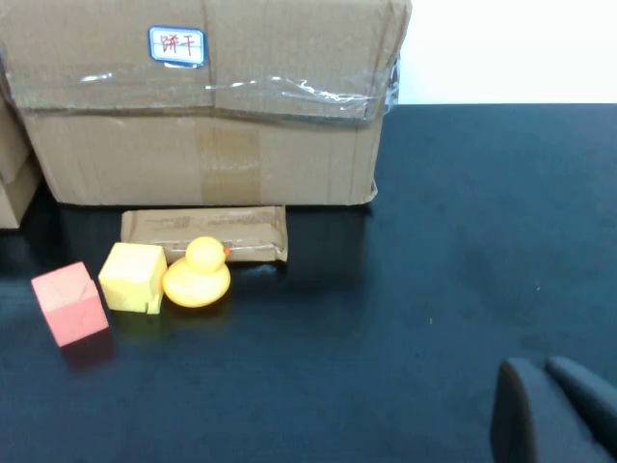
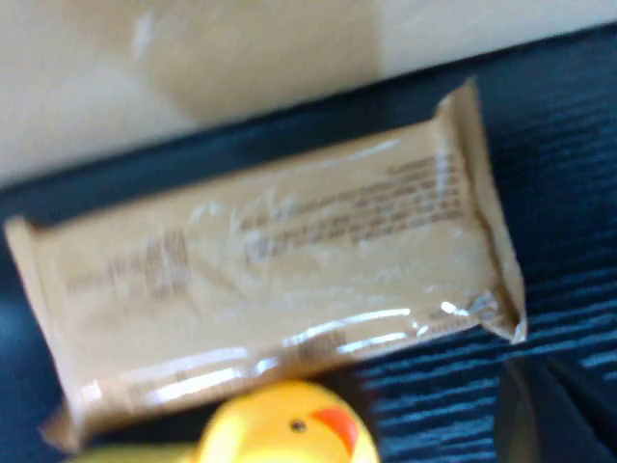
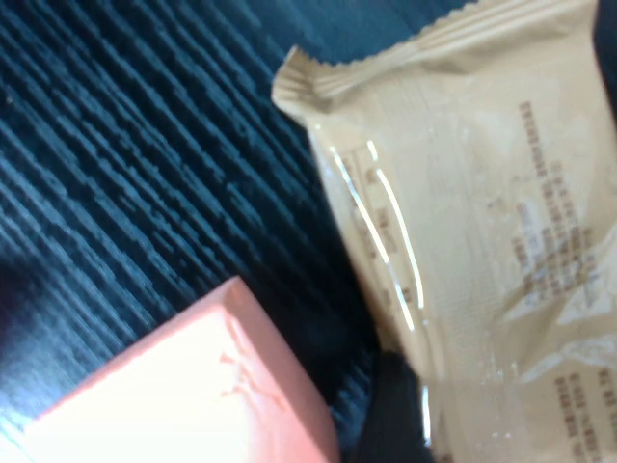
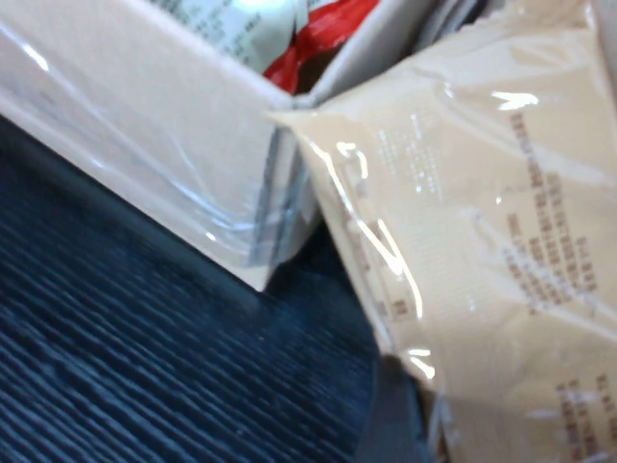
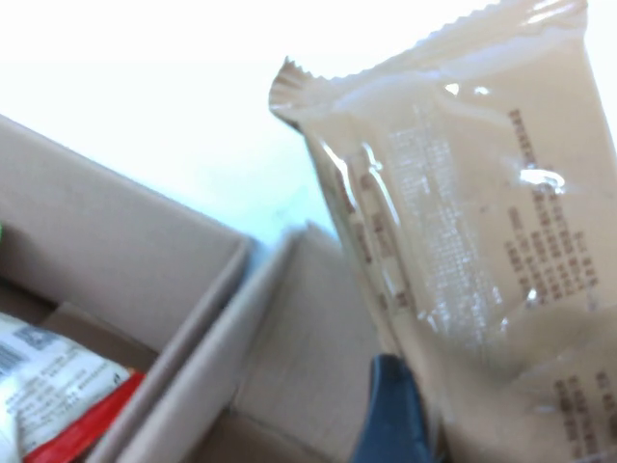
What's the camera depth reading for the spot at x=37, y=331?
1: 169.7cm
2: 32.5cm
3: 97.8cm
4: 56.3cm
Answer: 2: 32.5cm
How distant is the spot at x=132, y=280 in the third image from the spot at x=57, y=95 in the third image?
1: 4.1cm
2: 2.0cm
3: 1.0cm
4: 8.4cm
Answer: 1: 4.1cm
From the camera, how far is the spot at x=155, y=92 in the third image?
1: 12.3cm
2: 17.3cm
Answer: 1: 12.3cm
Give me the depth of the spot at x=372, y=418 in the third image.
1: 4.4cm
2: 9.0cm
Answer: 2: 9.0cm
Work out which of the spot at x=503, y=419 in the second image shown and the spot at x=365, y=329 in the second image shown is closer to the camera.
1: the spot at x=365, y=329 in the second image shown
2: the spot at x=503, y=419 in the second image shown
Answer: 2: the spot at x=503, y=419 in the second image shown
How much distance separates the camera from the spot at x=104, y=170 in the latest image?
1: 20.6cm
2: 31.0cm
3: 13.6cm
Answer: 2: 31.0cm
